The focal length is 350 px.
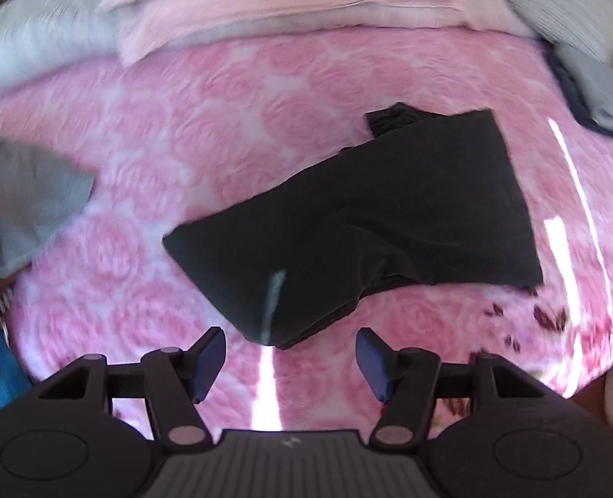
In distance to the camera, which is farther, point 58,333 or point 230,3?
point 230,3

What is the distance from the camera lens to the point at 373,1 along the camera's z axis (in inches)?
24.52

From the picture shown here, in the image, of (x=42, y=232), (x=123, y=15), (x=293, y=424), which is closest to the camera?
(x=293, y=424)

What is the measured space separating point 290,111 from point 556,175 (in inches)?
20.44

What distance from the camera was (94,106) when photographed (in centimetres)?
56.7

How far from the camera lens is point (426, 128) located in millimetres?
401

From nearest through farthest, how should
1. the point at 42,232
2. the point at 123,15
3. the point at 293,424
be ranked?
the point at 293,424, the point at 42,232, the point at 123,15

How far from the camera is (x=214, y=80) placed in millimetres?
595

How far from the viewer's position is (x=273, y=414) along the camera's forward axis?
365 mm

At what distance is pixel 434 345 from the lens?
400 millimetres

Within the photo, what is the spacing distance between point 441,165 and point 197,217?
329 millimetres

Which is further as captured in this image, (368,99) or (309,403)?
(368,99)

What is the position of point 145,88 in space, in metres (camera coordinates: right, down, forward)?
(-0.308, -0.311, 0.586)

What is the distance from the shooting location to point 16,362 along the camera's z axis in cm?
33.4

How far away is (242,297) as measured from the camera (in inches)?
15.94

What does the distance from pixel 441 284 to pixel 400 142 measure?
0.19 m

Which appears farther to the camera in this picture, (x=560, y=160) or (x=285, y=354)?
(x=560, y=160)

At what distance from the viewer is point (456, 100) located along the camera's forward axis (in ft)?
2.02

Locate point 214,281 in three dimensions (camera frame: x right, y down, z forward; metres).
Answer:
(-0.110, 0.039, 0.413)

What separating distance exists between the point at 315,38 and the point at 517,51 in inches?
22.46

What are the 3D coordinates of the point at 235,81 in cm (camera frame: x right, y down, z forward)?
(-12.9, -31.0, 59.5)

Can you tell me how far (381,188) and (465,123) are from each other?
0.15 m

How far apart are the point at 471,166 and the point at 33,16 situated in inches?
36.41
